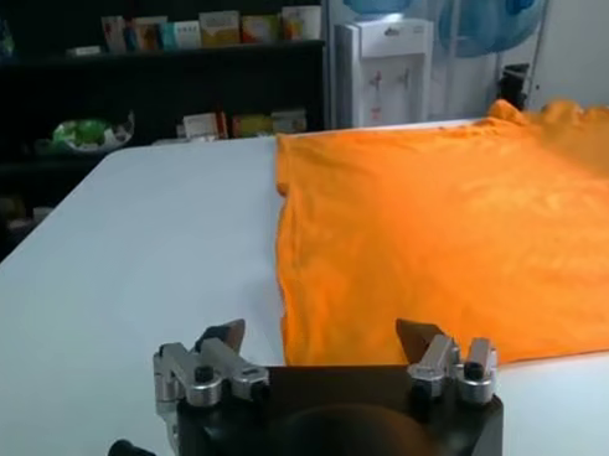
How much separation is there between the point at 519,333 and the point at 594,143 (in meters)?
0.396

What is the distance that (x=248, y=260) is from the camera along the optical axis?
1.077 feet

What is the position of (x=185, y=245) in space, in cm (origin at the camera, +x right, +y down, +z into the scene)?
(-10.4, 1.6, 35.6)

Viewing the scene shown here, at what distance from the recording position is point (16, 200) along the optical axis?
186.3cm

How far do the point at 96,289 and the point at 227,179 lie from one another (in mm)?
213

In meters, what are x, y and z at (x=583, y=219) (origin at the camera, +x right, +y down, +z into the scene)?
(0.241, -0.007, 0.348)

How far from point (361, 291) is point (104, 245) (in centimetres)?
23.6

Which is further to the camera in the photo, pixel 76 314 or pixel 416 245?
pixel 416 245

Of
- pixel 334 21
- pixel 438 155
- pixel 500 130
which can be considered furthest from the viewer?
pixel 334 21

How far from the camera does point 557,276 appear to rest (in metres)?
0.283

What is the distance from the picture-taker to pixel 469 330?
243 mm

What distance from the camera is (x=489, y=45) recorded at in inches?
57.41

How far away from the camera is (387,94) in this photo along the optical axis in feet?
4.994

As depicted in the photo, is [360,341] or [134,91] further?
[134,91]

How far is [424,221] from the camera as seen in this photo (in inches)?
14.33

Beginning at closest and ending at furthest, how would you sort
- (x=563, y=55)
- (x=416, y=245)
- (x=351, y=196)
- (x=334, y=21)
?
(x=416, y=245), (x=351, y=196), (x=334, y=21), (x=563, y=55)

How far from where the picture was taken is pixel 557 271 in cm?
28.8

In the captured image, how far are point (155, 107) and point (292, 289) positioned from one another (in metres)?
1.728

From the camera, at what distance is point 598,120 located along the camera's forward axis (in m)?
0.577

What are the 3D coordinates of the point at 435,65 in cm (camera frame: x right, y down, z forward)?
(56.0, -69.5, 173.5)

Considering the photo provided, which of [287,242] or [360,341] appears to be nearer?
[360,341]

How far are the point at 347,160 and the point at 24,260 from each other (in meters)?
0.351

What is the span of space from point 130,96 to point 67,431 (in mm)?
1797
